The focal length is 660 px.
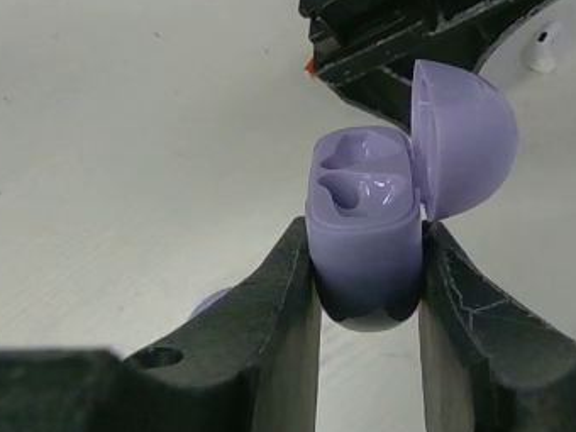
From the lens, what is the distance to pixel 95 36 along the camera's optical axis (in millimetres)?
392

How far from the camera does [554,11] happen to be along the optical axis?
32.7 cm

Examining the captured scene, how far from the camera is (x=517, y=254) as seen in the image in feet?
0.952

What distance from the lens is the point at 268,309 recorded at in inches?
3.75

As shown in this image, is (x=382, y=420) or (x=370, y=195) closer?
(x=370, y=195)

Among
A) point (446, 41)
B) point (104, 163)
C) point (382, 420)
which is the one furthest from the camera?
point (104, 163)

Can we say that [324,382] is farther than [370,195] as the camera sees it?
Yes

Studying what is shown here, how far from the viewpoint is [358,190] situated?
4.60 inches

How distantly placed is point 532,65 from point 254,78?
0.146m

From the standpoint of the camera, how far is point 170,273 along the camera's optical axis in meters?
0.329

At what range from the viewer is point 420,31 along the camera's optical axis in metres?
0.224

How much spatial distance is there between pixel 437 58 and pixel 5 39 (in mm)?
277

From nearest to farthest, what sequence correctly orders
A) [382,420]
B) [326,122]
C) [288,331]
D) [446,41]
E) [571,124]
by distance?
[288,331], [446,41], [382,420], [571,124], [326,122]

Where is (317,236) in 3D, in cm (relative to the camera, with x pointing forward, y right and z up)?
(11.4, 0.5, -0.3)

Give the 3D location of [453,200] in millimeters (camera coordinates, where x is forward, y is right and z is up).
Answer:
(115, 29, 3)

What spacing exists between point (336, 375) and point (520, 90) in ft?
0.537

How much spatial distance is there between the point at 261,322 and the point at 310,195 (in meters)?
0.033

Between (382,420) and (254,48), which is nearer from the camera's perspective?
(382,420)

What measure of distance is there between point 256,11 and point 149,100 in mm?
78

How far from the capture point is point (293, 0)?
0.368 meters

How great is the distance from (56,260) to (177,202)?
2.55 inches

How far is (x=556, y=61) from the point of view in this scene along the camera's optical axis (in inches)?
12.46

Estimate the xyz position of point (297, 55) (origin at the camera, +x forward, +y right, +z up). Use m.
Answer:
(0.355, 0.005, 0.087)
